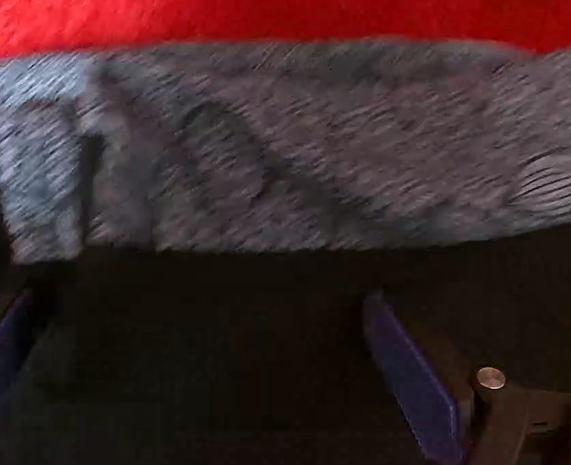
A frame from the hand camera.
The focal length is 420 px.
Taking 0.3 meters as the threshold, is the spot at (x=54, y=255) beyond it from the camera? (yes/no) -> no
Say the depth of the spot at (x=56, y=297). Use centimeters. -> 12.0 centimeters from the camera.
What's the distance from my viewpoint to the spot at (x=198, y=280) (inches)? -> Estimated at 5.1 inches.
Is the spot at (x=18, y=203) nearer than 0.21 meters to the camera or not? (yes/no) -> yes
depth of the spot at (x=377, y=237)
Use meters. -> The depth is 0.145 meters.
